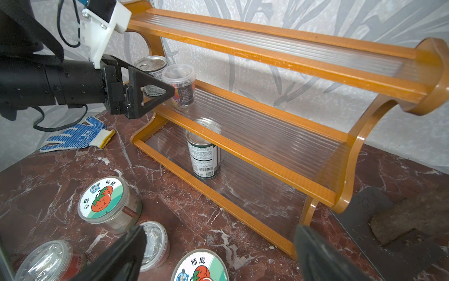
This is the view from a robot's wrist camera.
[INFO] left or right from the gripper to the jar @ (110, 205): left
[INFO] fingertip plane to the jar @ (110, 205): 15 centimeters
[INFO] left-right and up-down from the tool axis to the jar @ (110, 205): left by 20 centimeters / down by 14 centimeters
